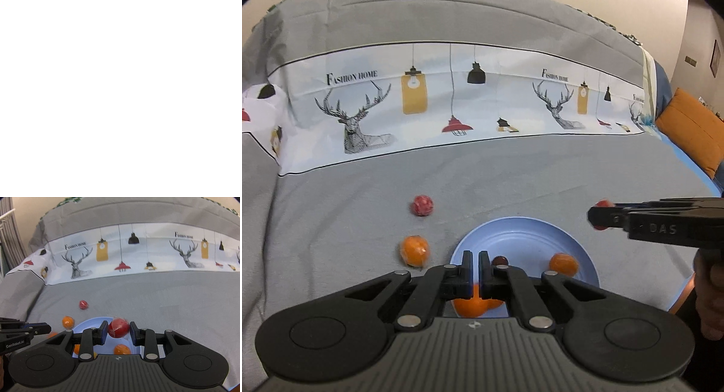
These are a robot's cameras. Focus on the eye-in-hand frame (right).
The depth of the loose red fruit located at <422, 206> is 13.1 in.
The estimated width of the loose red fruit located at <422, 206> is 1.3 in.
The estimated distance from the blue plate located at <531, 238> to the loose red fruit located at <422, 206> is 6.7 in.
